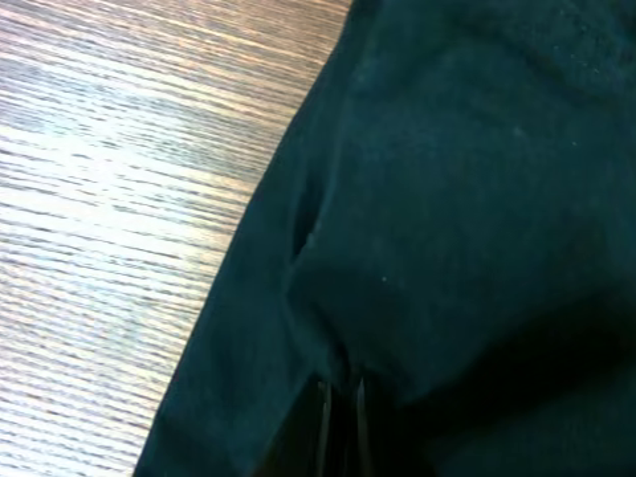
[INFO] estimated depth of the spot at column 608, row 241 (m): 0.11
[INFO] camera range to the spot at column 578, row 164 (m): 0.11
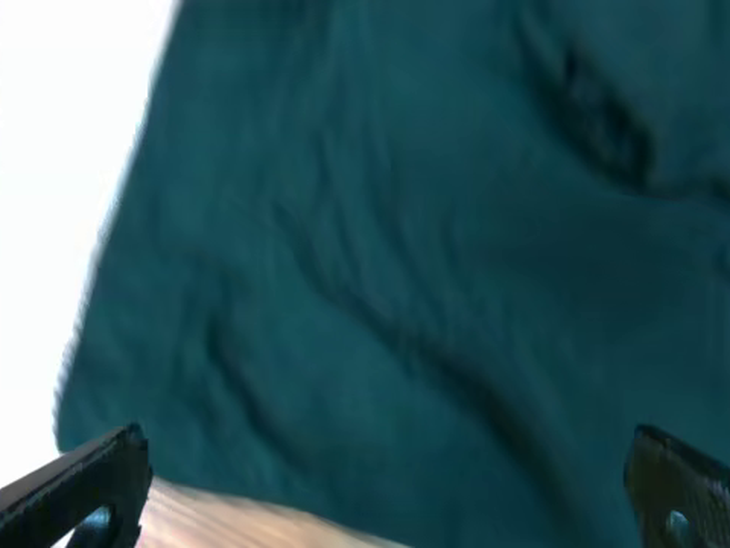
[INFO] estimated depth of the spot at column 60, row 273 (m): 0.24
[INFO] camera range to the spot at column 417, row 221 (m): 0.26
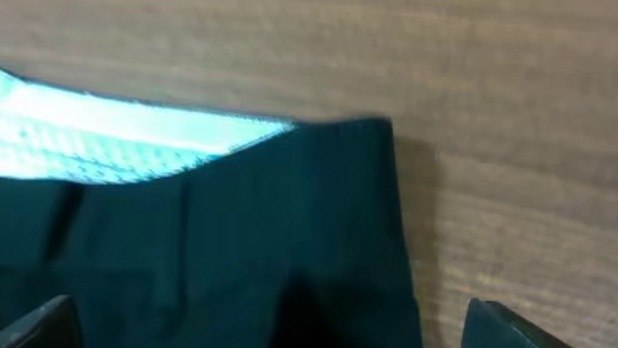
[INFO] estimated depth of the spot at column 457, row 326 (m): 0.16
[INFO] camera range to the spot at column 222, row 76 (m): 0.22
